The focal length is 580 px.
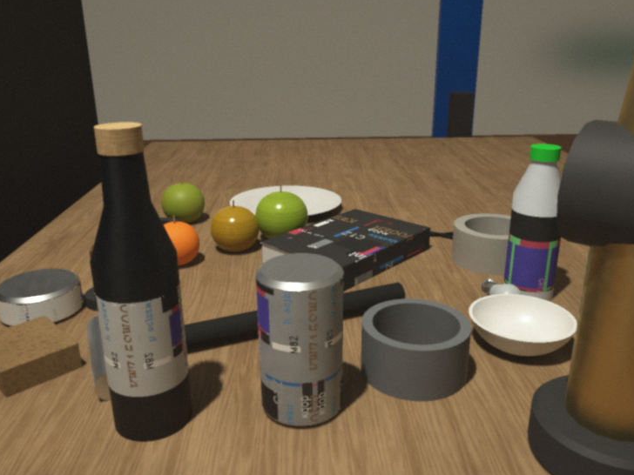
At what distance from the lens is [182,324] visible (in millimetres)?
433

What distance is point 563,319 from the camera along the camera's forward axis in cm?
56.3

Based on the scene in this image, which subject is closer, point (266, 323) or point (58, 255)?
point (266, 323)

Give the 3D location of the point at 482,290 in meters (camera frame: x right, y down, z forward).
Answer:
(0.185, 0.059, 0.649)

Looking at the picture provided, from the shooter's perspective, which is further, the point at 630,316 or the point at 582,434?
the point at 582,434

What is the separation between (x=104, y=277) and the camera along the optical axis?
391 millimetres

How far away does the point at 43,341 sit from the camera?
0.53 meters

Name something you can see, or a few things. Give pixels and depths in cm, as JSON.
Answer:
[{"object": "can", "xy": [38, 296], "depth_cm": 59.3}, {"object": "bottle", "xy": [535, 226], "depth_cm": 61.4}]

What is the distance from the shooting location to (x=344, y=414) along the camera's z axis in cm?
46.3

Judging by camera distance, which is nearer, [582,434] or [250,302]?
[582,434]

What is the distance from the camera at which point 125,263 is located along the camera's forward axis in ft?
1.27

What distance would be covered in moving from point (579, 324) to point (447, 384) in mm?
129

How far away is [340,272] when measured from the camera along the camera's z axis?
43.0 centimetres

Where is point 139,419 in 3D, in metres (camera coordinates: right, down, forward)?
(-0.131, 0.135, 0.428)

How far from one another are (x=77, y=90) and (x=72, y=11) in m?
0.19

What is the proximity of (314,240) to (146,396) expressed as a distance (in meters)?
0.37

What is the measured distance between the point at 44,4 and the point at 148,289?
3.676 ft

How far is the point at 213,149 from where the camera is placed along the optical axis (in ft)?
4.88
